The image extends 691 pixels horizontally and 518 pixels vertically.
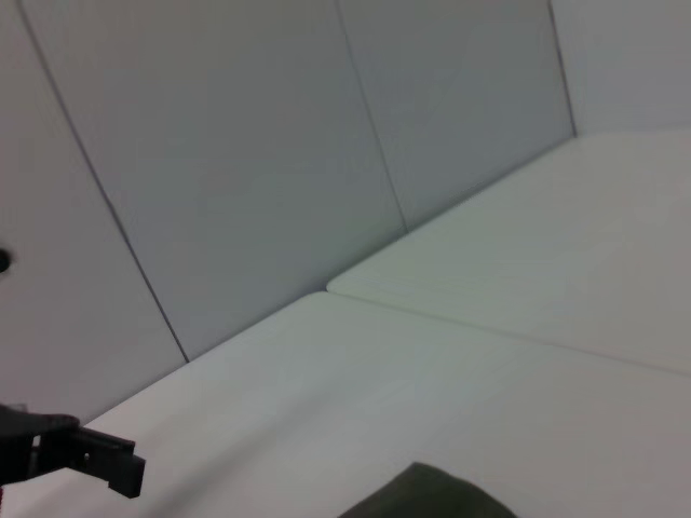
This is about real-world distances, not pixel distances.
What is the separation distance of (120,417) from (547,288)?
1.679 feet

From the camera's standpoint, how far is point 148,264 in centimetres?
82.6

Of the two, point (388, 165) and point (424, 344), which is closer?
point (424, 344)

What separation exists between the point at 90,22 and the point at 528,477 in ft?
2.192

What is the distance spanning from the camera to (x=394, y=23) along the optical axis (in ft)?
3.196

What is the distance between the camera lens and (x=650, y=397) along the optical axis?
46.8cm

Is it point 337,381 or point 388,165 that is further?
point 388,165

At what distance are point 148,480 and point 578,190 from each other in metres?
0.678

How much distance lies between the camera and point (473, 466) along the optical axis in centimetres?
47.0

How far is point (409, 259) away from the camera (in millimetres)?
919

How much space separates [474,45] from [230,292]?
55.8 centimetres

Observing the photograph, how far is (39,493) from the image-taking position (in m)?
0.681

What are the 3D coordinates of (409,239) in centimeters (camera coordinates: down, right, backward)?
(-3.4, 8.9, -100.0)

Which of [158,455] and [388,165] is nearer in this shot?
[158,455]

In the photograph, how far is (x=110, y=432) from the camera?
75.0 centimetres

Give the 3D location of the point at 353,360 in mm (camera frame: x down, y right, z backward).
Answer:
(106, 2, -693)

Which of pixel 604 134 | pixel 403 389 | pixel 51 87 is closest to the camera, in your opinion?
pixel 403 389

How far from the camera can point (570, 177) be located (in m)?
1.004

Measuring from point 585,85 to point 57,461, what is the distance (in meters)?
1.015

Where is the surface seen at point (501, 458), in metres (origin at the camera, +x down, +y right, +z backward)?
(0.140, 0.106, -0.468)

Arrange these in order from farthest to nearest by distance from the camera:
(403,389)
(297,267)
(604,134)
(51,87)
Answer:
(604,134) > (297,267) > (51,87) > (403,389)

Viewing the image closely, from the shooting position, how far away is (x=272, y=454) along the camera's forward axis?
58.7 centimetres

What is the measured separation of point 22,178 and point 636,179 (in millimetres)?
772
